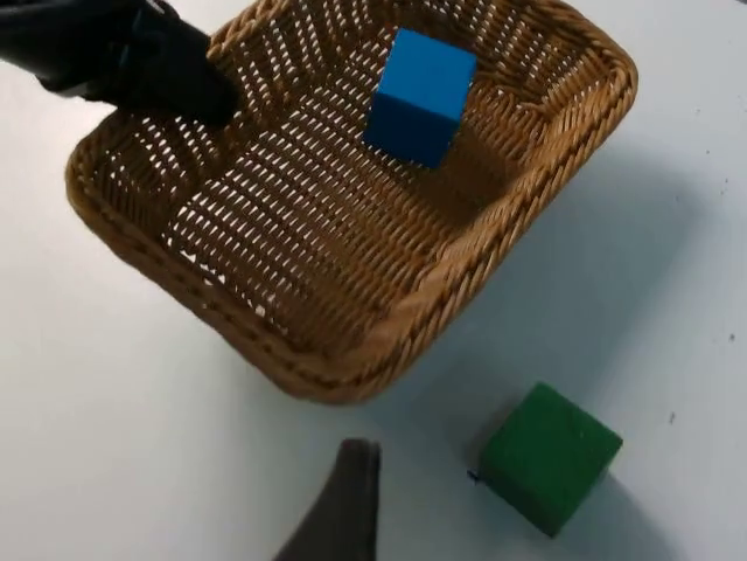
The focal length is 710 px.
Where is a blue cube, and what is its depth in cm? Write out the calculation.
Position in the image: (424, 87)
Edges: (399, 158), (441, 42)
Size in pixels = √((441 - 399)² + (158 - 42)²) = 123 px
Actual size ≈ 7.4 cm
Distance = focal length · actual size / size in pixels = 710 · 7.4 / 123 = 42.7 cm
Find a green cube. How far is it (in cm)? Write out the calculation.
Position in the image: (551, 450)
Edges: (511, 504), (581, 410)
Size in pixels = √((581 - 511)² + (504 - 410)²) = 117 px
Actual size ≈ 6.1 cm
Distance = focal length · actual size / size in pixels = 710 · 6.1 / 117 = 37.0 cm
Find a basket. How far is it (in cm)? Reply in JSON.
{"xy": [328, 254], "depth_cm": 41.4}
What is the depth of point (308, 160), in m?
0.445
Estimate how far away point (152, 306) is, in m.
0.460
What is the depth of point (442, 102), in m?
0.419
